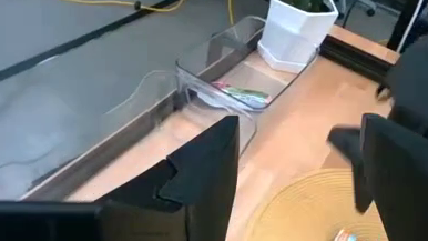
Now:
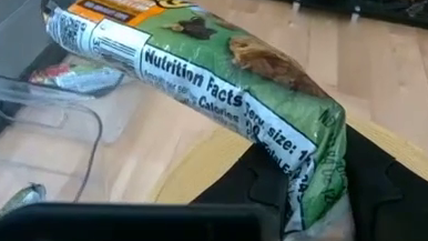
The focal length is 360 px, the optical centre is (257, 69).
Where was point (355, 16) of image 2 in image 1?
out of view
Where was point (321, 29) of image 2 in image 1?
hidden
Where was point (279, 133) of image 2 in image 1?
moved
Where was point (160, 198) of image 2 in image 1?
[266, 197]
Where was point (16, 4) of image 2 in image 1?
[154, 29]
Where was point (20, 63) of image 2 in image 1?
[197, 73]
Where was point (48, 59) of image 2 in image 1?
[211, 76]
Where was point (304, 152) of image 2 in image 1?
moved
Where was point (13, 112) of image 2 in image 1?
[182, 104]
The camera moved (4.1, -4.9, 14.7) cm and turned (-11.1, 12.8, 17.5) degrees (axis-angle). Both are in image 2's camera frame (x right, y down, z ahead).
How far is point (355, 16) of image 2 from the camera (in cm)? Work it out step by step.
In image 1: out of view, so can't triangulate
Estimated depth ≈ 65.1 cm
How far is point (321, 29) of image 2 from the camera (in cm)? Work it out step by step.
In image 1: hidden, so can't triangulate
Estimated depth ≈ 63.0 cm
